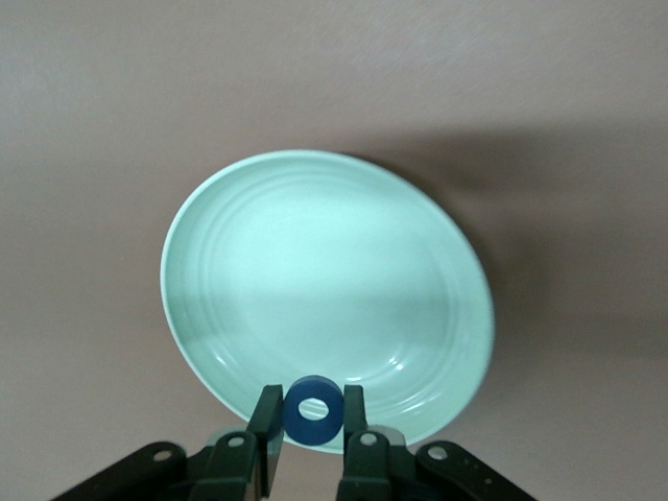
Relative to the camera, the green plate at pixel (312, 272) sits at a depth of 24.5 cm.
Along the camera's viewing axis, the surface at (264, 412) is 13.7 cm out.
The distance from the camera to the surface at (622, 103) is 17.8 cm.
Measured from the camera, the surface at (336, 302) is 24.9 cm away.
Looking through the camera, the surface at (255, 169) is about 21.1 cm away.
